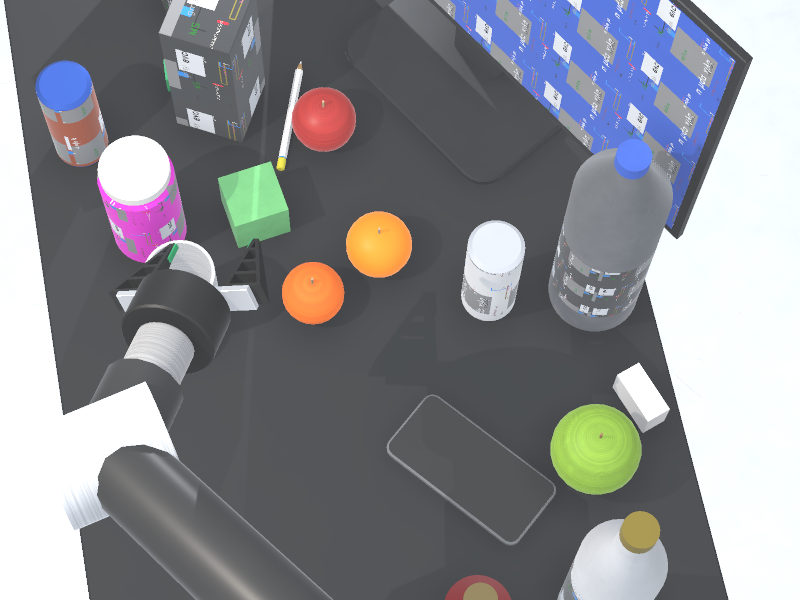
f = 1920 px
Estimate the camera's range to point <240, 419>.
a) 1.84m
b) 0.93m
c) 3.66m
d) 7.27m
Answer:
a)
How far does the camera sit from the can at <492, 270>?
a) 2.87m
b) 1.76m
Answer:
b)
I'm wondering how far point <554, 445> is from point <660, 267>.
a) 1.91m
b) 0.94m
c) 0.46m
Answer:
b)
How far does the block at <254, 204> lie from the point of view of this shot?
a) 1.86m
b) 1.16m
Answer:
a)
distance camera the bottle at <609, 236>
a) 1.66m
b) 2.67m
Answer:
a)
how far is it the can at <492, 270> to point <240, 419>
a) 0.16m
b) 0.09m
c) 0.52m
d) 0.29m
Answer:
d)
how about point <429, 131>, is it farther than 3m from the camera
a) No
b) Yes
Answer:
a)
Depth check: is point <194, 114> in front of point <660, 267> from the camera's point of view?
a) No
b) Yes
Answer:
b)
